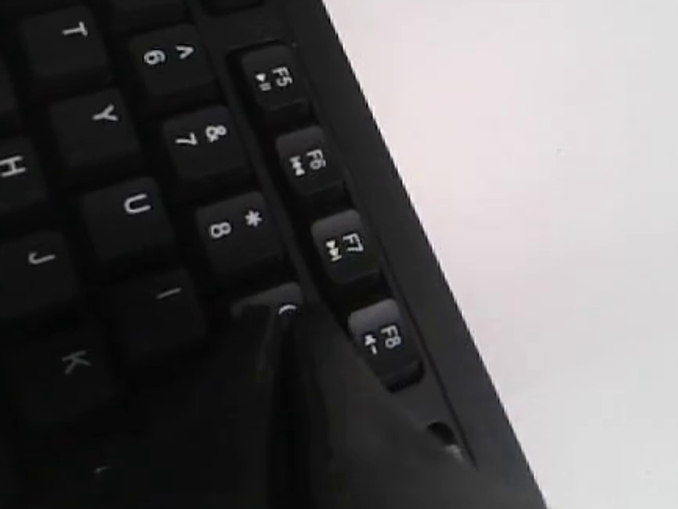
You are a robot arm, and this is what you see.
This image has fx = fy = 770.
> I wonder if the point at <93, 122> is further away from the camera than the point at <398, 498>. Yes or no?
Yes.
> what is distance of the point at <540, 46> to the camera
Report lengths in mm.
214 millimeters.
> How far does the point at <193, 288> lie from the point of view of this shot? Report lengths in mm.
143 millimeters.
